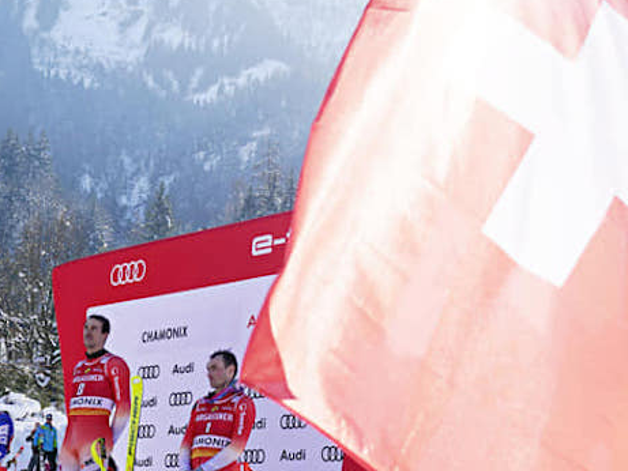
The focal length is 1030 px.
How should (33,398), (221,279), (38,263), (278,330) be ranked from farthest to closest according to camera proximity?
(38,263) → (33,398) → (221,279) → (278,330)

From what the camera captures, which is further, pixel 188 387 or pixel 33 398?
pixel 33 398

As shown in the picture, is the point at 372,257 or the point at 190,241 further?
the point at 190,241

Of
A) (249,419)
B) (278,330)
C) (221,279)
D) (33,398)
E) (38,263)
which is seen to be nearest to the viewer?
(278,330)

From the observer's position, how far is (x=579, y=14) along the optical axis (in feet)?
10.3

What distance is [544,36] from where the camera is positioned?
315cm

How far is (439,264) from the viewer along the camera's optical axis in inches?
114

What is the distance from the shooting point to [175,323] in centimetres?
1047

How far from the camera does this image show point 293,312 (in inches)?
108

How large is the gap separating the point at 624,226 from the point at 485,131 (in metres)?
0.48

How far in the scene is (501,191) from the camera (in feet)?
9.85

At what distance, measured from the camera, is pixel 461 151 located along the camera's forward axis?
3.03 metres

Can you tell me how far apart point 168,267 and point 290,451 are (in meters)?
2.50

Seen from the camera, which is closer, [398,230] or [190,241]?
[398,230]

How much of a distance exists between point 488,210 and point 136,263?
850cm

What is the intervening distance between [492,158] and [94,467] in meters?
6.45

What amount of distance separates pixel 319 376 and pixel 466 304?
479mm

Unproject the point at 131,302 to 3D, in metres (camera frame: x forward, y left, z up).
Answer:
(11.07, 1.97, -0.73)

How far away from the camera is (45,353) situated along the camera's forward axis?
125ft

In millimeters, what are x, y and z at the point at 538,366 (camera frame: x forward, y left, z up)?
(2792, -602, -353)

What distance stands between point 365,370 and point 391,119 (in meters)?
0.78

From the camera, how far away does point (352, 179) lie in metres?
2.98

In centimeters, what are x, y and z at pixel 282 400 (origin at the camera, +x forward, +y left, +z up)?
(255, 8, -41)
